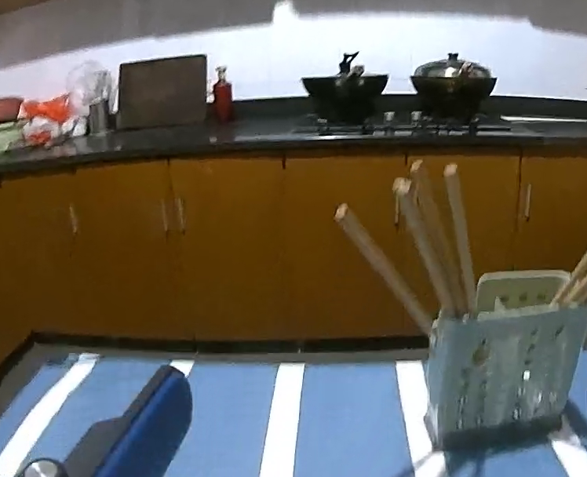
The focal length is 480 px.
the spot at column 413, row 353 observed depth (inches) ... 65.1
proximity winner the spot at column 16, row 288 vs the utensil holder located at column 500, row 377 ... utensil holder located at column 500, row 377
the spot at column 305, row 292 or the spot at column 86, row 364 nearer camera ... spot at column 86, row 364
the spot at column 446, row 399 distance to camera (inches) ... 14.5
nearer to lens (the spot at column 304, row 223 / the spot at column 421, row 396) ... spot at column 421, row 396
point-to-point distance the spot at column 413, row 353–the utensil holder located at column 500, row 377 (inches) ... 53.3
